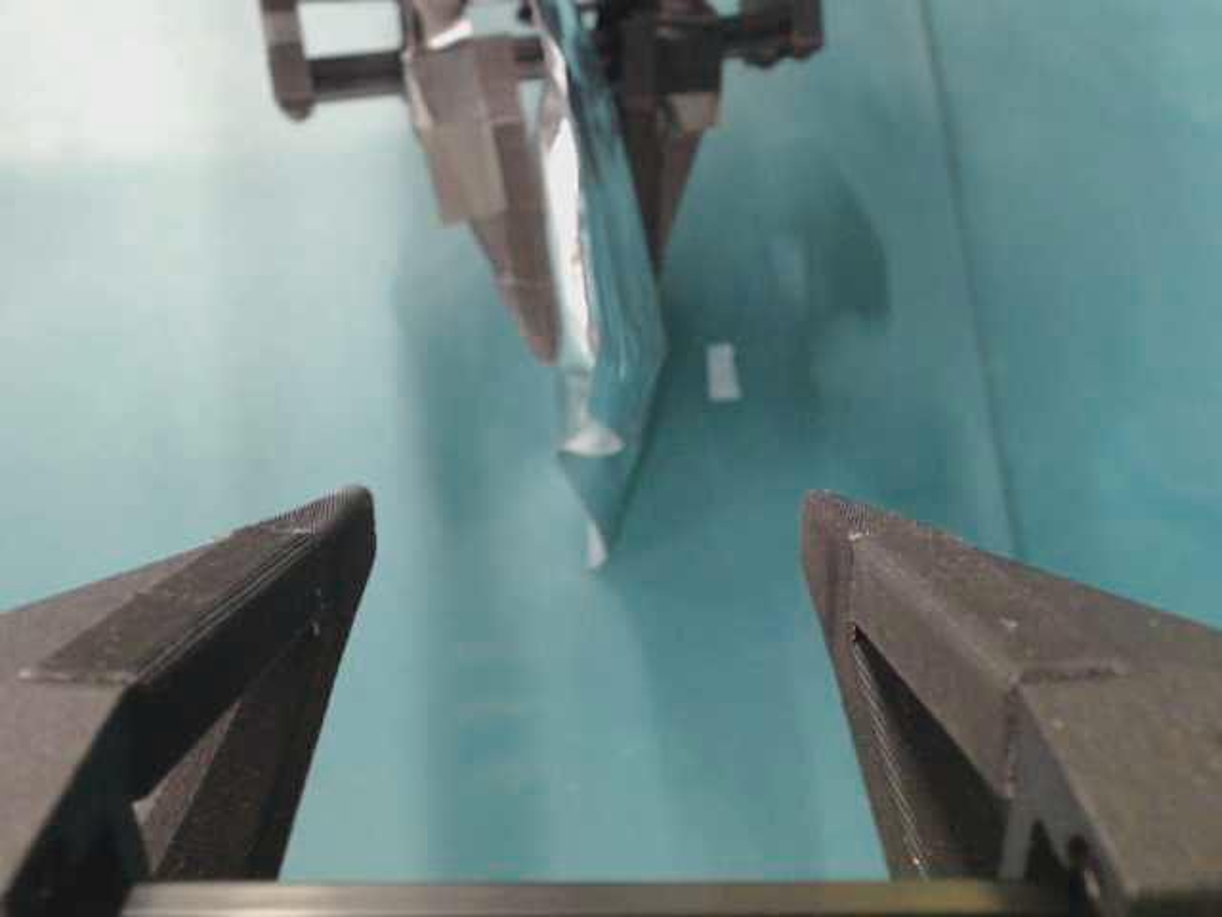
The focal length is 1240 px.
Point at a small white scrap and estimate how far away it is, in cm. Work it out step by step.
Location: (724, 373)
Edges: (719, 342), (725, 402)
Size in pixels = sqrt((725 - 719)**2 + (402 - 342)**2) = 60 px
Actual size ~ 2.0 cm
Depth = focal length * actual size / size in pixels = 1240 * 2.0 / 60 = 41.3 cm
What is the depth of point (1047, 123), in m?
0.43
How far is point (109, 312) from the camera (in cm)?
39.5
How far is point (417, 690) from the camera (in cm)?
37.1
